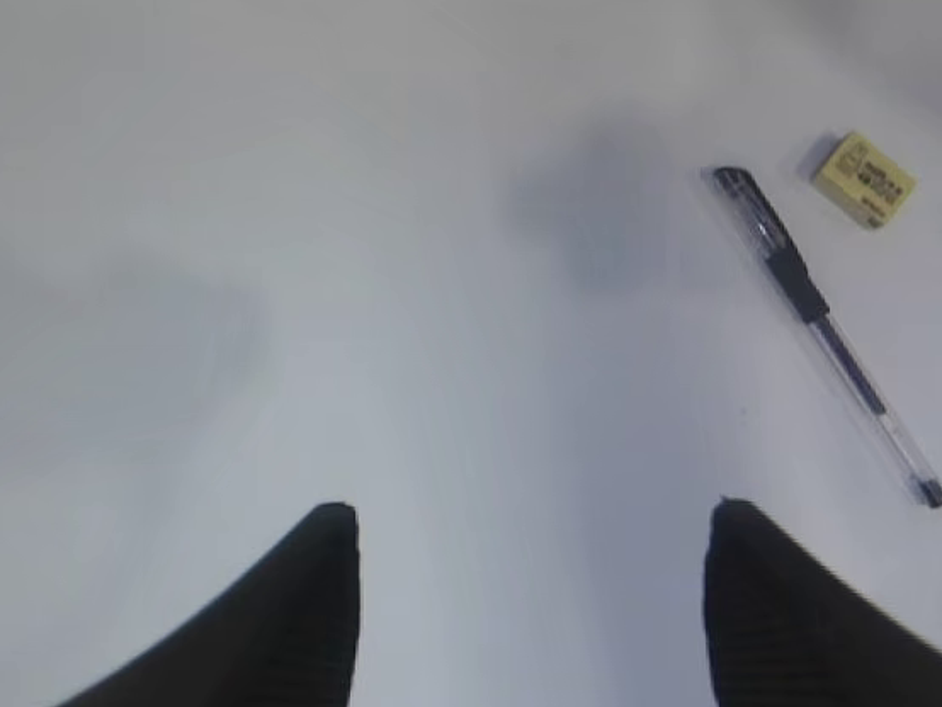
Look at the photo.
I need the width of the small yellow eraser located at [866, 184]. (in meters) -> 0.031m
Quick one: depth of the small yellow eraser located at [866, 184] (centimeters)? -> 31.9cm
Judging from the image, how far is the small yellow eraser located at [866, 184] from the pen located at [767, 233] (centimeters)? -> 4.1cm
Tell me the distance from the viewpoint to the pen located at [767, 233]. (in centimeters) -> 31.9cm
